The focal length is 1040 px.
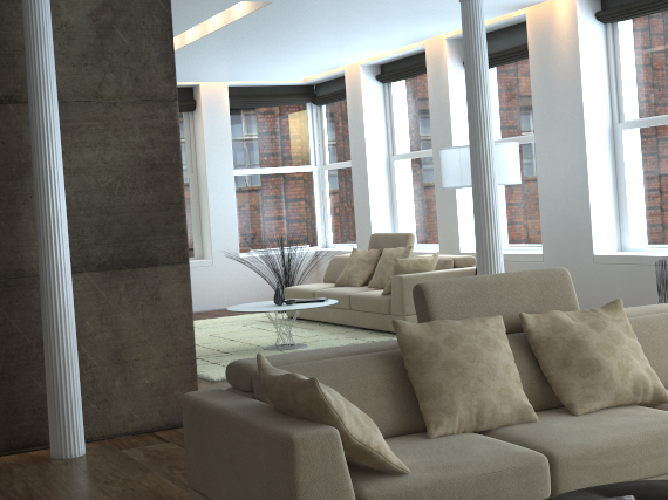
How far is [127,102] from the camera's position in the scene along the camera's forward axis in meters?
6.13

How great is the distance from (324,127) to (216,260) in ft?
8.36

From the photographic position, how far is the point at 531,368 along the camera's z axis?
442 centimetres

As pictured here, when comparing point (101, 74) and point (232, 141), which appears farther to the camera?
point (232, 141)

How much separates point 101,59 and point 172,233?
3.71ft

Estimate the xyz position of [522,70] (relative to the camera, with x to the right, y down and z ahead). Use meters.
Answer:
(1.92, -1.85, 10.83)

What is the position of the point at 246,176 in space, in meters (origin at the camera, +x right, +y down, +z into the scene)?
(-1.20, -1.02, 14.23)

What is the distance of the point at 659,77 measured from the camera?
364 inches

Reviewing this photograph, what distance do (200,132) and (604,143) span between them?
582cm

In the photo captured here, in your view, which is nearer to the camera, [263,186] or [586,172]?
[586,172]

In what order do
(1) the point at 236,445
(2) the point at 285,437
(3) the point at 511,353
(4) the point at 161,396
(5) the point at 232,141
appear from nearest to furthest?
(2) the point at 285,437, (1) the point at 236,445, (3) the point at 511,353, (4) the point at 161,396, (5) the point at 232,141

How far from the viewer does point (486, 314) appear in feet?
14.7

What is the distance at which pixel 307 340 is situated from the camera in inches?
391

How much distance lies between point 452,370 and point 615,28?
644 cm

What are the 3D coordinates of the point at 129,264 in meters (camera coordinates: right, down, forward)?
(-1.22, 0.09, 6.15)

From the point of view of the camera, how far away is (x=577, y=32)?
9.54m

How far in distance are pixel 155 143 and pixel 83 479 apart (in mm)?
2084

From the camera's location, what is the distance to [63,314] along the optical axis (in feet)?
18.6

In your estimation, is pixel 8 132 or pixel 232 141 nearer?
pixel 8 132

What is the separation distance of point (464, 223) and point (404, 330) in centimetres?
738

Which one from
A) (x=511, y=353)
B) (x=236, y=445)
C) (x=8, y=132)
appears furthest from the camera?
(x=8, y=132)

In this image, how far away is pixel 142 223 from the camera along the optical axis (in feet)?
20.3

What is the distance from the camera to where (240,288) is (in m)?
13.8
